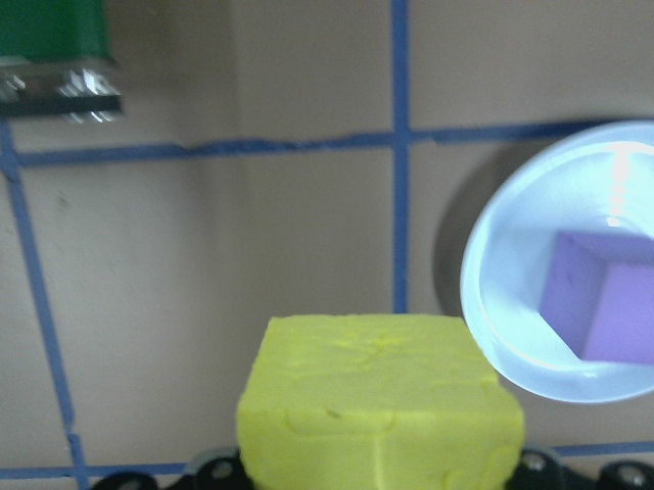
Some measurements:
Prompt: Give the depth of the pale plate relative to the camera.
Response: 30.2cm

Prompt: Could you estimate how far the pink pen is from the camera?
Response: I can't answer that: there isn't a pink pen in the photo.

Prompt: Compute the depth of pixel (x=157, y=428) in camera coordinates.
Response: 34.6cm

